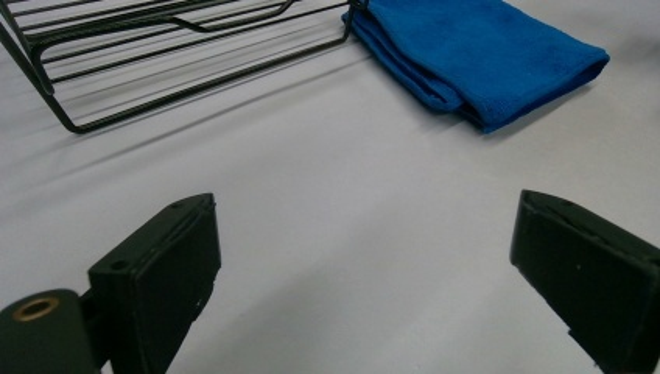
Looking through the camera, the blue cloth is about 10 in away.
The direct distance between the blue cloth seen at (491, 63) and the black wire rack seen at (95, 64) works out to 11 in.
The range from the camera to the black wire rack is 9 in.
